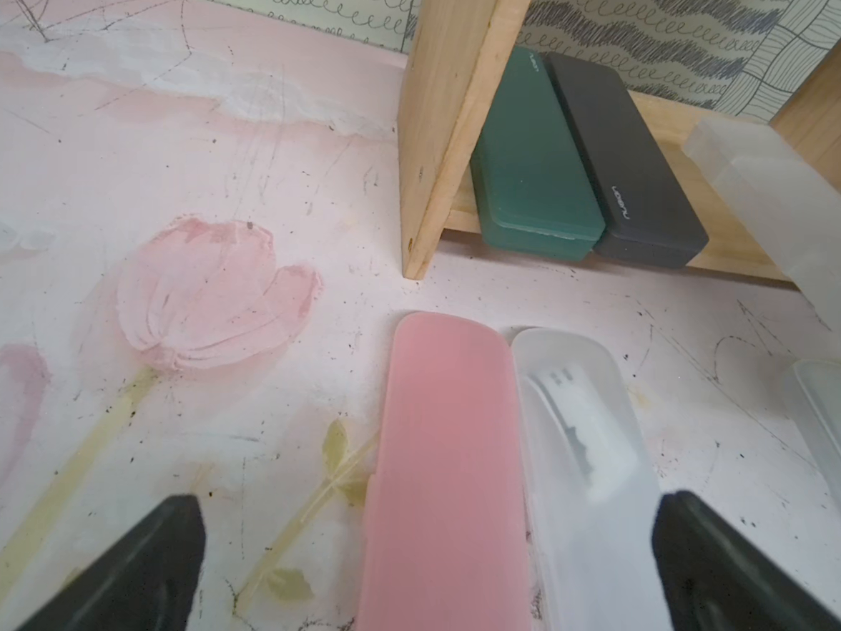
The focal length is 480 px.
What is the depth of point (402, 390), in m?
0.263
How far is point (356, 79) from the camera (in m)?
0.476
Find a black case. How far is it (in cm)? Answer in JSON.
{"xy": [654, 231], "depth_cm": 28.8}
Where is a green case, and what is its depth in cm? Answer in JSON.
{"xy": [535, 198], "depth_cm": 27.8}
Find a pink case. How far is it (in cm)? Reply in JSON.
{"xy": [445, 630], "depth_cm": 19.9}
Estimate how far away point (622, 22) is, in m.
0.558
